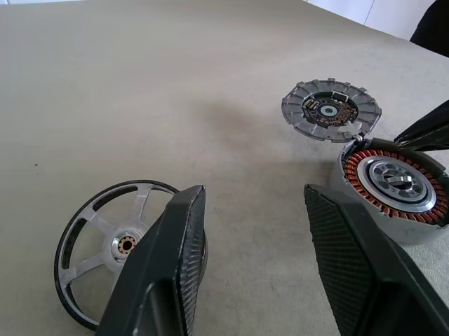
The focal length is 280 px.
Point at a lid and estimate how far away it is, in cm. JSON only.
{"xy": [331, 110], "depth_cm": 26.5}
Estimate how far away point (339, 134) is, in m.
0.24
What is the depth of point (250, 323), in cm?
15.2
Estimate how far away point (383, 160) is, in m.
0.22
